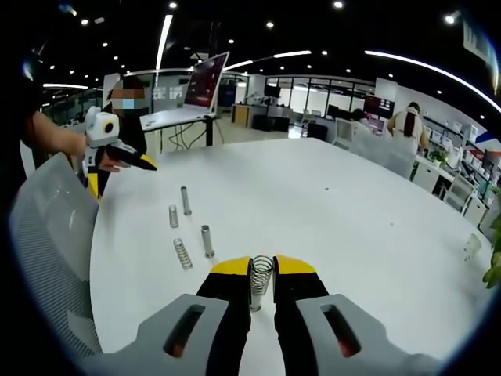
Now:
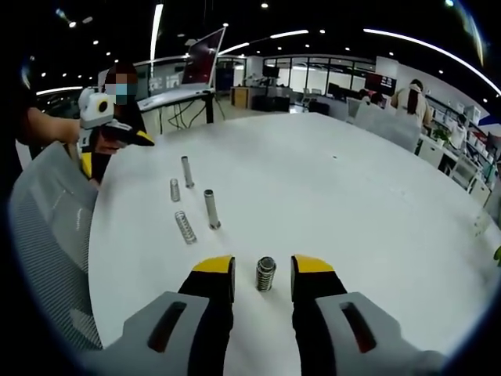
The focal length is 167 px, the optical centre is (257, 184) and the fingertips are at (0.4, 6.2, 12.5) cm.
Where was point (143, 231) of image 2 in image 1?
[143, 253]
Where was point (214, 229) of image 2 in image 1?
[209, 258]
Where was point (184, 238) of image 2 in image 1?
[181, 263]
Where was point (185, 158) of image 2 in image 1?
[184, 189]
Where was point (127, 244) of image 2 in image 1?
[129, 263]
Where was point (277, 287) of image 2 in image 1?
[264, 309]
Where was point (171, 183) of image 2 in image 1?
[170, 209]
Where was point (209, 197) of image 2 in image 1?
[205, 232]
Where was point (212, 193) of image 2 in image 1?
[208, 228]
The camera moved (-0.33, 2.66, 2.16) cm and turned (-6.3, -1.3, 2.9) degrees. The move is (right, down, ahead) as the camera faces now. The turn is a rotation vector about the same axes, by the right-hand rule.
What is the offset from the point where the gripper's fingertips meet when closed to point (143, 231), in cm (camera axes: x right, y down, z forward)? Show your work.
Same point in image 1: (143, 253)
Lens distortion: too large to triangulate
Depth by eye ≈ 19.7 cm
Right of the camera ≈ -16.8 cm
Down from the camera ≈ 7.0 cm
From the fingertips = (right, down, depth) - fingertips = (-16.8, 7.0, 19.7) - (0.4, 6.2, 12.5) = (-17.2, 0.8, 7.2) cm
Would closing now pinch that exact spot? no
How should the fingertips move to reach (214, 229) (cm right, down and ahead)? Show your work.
Same point in image 1: (209, 258)
Lens distortion: too large to triangulate
Depth by eye ≈ 21.5 cm
Right of the camera ≈ -5.7 cm
Down from the camera ≈ 6.2 cm
From the fingertips = (right, down, depth) - fingertips = (-5.7, 6.2, 21.5) - (0.4, 6.2, 12.5) = (-6.1, 0.0, 9.0) cm
Would closing now pinch that exact spot? no
